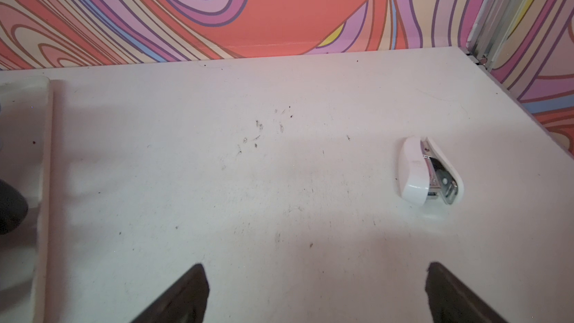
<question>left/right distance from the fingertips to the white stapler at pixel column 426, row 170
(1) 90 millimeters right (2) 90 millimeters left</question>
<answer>1</answer>
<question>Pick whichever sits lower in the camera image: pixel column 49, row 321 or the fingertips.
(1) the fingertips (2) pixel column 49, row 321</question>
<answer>2</answer>
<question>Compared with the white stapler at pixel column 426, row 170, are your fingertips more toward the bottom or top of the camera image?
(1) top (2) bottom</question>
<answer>2</answer>
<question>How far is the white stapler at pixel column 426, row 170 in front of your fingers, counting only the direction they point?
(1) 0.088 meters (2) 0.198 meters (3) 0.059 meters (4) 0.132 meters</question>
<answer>1</answer>
